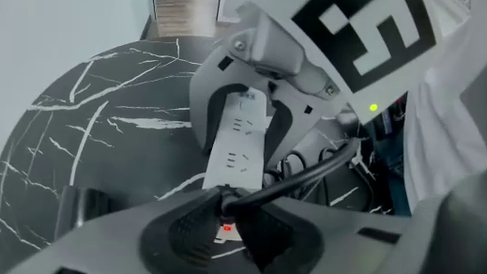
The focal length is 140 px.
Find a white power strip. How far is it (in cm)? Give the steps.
Pixel: (237, 134)
Endpoints: (216, 136), (264, 142)
Apparent size = √((264 - 216)² + (142 - 136)²) = 48 px
Actual size ≈ 5.2 cm
Distance = focal length × actual size / apparent size = 140 × 5.2 / 48 = 15.2 cm
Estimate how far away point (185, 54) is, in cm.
24.6
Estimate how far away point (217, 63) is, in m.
0.11
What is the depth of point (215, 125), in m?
0.14
